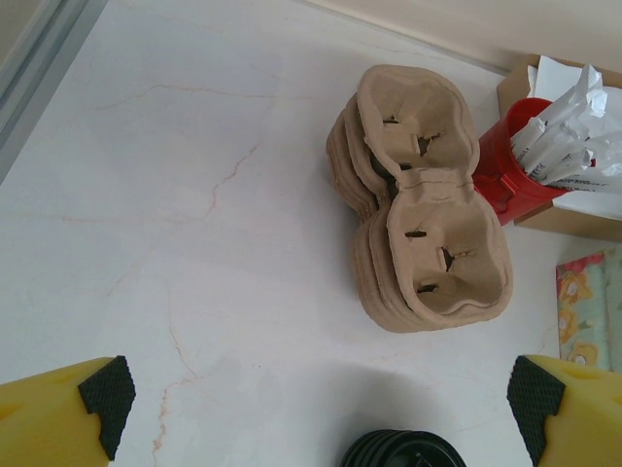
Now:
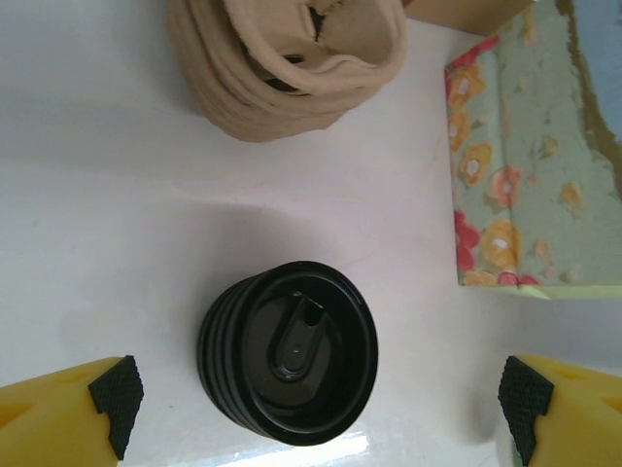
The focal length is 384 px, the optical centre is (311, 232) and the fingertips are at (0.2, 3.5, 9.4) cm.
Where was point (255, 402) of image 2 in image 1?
out of view
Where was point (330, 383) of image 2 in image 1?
out of view
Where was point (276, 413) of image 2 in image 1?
out of view
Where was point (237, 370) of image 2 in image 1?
out of view
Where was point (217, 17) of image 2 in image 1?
[388, 274]
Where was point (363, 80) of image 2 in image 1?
[478, 318]
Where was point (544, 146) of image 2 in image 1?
out of view
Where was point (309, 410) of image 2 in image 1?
out of view
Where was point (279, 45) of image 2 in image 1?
[422, 277]
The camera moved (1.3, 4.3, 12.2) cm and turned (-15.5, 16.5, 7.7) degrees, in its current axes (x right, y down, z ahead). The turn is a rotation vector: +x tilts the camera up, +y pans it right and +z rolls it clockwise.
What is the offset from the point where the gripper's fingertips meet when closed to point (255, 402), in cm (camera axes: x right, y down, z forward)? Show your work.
Same point in image 1: out of view, so can't triangulate
Depth by eye ≈ 17.9 cm
Right of the camera = (x - centre x) · depth / focal length = (255 - 311) · 17.9 / 384 = -2.6 cm
Down from the camera = (y - centre y) · depth / focal length = (402 - 232) · 17.9 / 384 = 7.9 cm
From the fingertips = (right, down, depth) - fingertips = (-2.6, 7.9, 17.9) - (0.2, 3.5, 9.4) = (-2.8, 4.4, 8.5) cm
Between the fingers? no
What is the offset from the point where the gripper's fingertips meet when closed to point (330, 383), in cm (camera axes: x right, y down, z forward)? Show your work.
Same point in image 1: out of view, so can't triangulate
Depth by eye ≈ 22.0 cm
Right of the camera = (x - centre x) · depth / focal length = (330 - 311) · 22.0 / 384 = 1.1 cm
Down from the camera = (y - centre y) · depth / focal length = (383 - 232) · 22.0 / 384 = 8.7 cm
From the fingertips = (right, down, depth) - fingertips = (1.1, 8.7, 22.0) - (0.2, 3.5, 9.4) = (0.9, 5.2, 12.6) cm
Between the fingers? no
